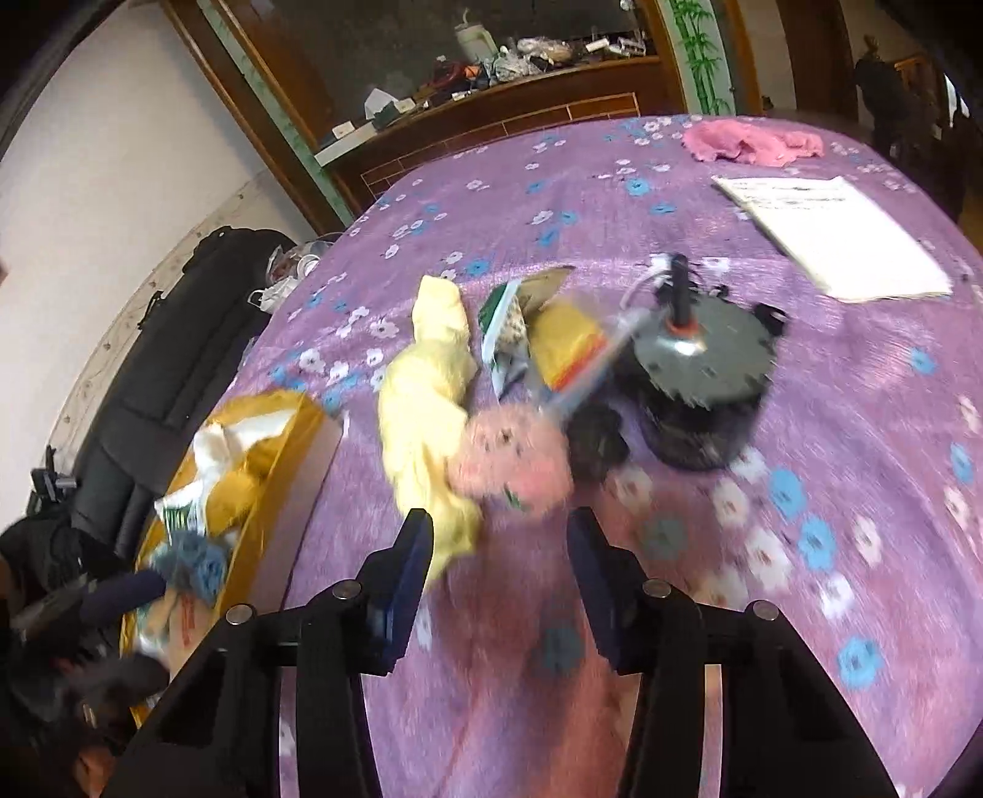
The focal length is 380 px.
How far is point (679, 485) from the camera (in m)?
0.146
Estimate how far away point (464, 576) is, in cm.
15.7
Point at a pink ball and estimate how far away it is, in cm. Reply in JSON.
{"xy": [509, 461], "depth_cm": 15.6}
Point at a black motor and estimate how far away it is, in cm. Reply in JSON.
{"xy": [701, 380], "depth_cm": 11.4}
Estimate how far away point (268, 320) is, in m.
1.039
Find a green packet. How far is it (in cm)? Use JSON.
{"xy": [509, 320], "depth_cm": 16.0}
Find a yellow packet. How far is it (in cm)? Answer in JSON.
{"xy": [565, 344], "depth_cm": 14.4}
